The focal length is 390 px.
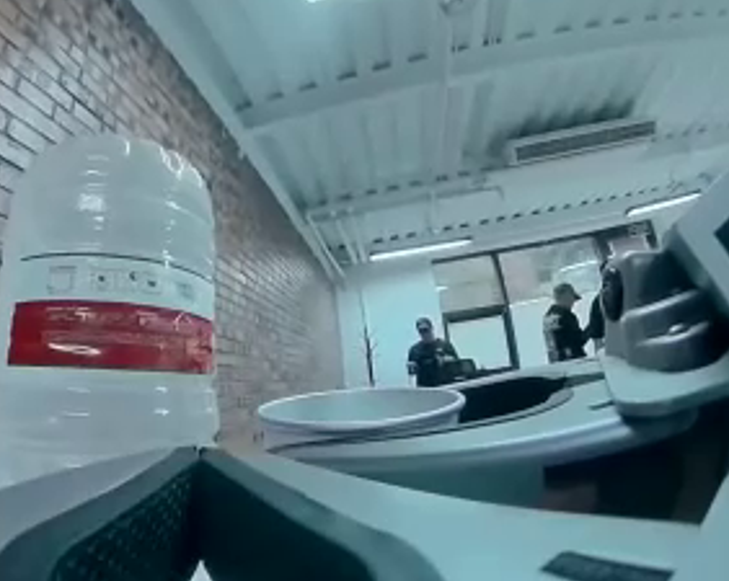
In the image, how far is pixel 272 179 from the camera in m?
2.69

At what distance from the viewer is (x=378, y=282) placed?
180.00 inches

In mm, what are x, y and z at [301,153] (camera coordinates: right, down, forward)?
(-465, -1096, 3014)

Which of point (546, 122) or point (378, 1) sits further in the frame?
point (546, 122)

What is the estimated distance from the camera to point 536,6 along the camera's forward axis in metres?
2.04

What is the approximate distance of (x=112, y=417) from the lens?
25.1 centimetres

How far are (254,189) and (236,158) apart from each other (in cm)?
30.1

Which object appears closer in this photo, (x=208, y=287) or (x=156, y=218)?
(x=156, y=218)

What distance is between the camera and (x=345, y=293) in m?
4.50

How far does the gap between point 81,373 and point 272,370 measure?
1994mm

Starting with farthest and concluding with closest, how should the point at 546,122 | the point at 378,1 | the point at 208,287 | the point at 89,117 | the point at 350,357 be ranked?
the point at 350,357 → the point at 546,122 → the point at 378,1 → the point at 89,117 → the point at 208,287

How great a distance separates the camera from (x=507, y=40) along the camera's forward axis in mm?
2276

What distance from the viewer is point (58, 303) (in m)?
0.24

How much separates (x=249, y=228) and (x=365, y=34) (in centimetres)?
131.4

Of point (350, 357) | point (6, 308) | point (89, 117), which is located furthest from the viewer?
point (350, 357)

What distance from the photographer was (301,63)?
2.13 m

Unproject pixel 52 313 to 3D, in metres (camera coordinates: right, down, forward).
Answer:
(-0.235, 0.025, 0.239)

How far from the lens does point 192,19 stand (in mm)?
1577

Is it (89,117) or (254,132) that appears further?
(254,132)

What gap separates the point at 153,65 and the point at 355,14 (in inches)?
47.94

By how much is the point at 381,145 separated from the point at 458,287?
7.789 feet

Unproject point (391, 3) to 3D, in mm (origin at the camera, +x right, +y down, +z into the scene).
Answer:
(247, -1506, 1859)

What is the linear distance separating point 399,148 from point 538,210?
266.9cm
